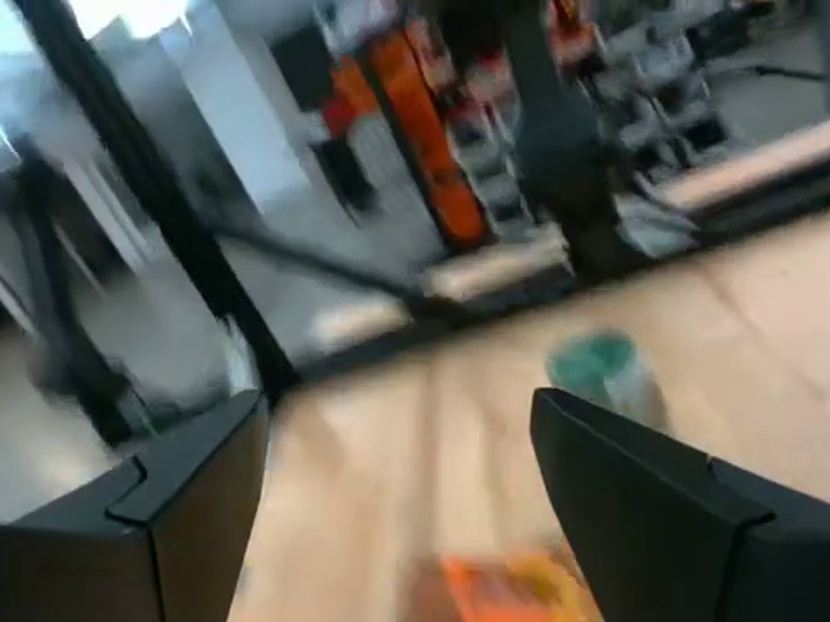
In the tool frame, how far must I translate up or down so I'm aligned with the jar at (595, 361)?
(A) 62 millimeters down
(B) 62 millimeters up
A
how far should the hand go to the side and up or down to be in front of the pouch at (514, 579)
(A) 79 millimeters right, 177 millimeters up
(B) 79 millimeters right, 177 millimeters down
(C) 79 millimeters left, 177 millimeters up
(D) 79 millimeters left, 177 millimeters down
B
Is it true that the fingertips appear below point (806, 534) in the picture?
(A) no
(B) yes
A
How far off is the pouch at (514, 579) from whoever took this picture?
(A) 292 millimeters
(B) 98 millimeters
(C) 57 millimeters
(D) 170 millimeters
A
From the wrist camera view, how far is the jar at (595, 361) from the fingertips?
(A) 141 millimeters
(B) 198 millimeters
B
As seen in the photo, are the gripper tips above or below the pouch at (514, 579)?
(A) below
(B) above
B
